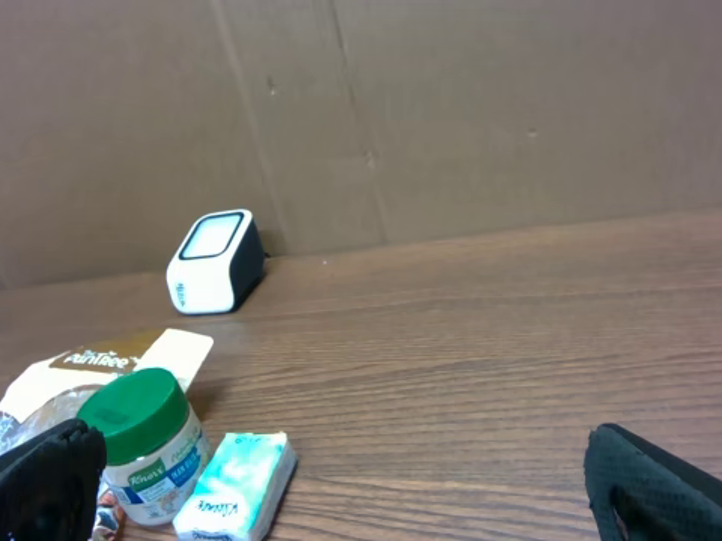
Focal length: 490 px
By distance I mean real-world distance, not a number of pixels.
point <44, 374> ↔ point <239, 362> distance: 6.5 inches
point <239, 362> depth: 18.8 inches
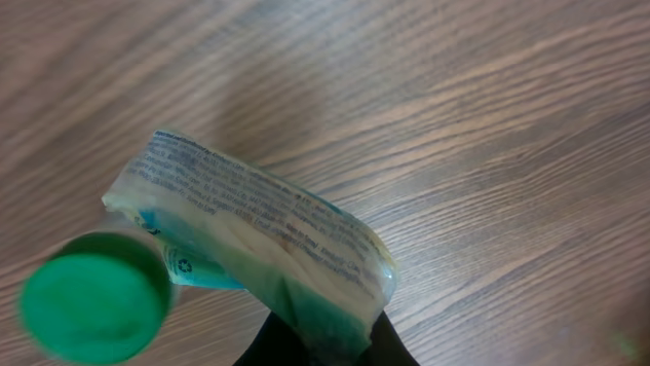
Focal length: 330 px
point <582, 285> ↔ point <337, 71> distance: 11.3 inches
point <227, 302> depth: 10.5 inches
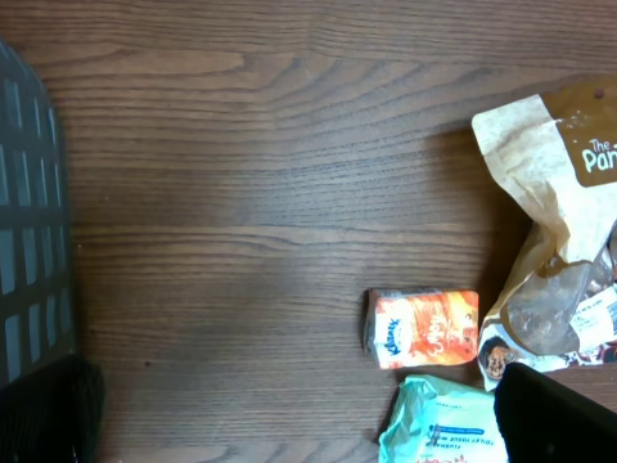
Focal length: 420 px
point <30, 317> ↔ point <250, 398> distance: 6.5 inches
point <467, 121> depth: 12.6 inches
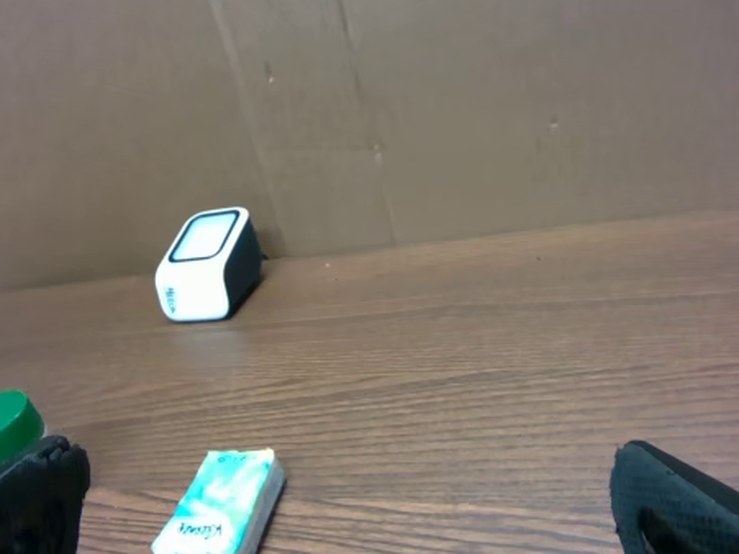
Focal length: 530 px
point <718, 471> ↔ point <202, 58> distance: 24.1 inches
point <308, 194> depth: 25.9 inches
